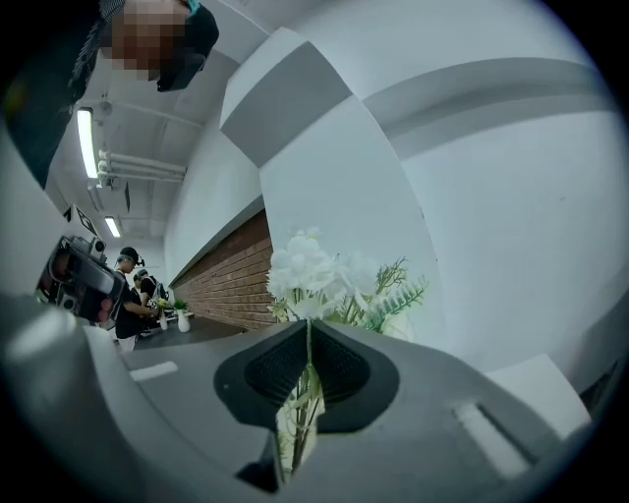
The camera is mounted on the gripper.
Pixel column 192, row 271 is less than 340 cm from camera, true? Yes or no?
yes
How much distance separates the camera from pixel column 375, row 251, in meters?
0.277 m
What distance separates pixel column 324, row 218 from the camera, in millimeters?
342 mm
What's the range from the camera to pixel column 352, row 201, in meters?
0.301 m
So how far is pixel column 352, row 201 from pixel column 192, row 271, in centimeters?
219.9 cm
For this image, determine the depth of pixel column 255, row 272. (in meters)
0.824 m
